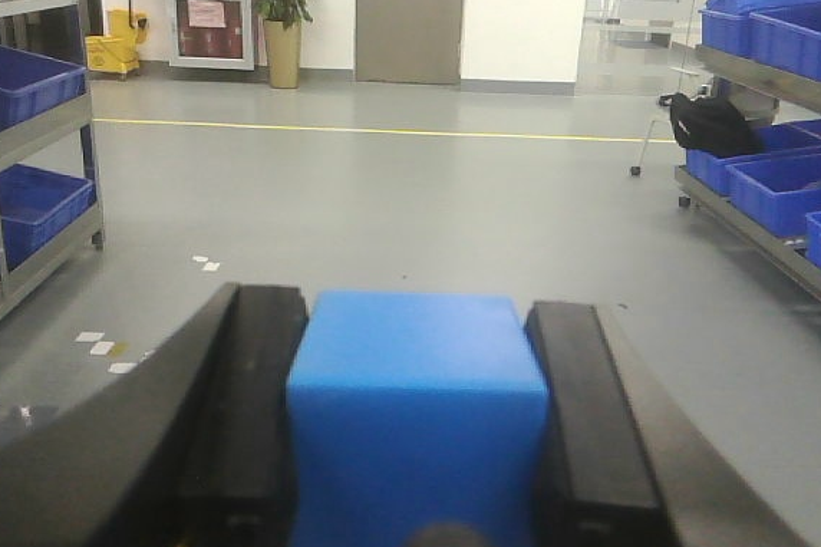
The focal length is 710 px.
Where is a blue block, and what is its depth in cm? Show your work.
Location: (419, 396)
Endpoints: (292, 429), (543, 429)
Size in pixels = 543 - 292 = 251 px
Physical size ≈ 3.1 cm
Depth = focal length × physical size / size in pixels = 710 × 3.1 / 251 = 8.8 cm
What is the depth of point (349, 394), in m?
0.087
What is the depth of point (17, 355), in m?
1.922
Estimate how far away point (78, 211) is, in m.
2.354
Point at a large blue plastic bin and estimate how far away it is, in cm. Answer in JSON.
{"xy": [811, 177], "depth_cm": 260.6}
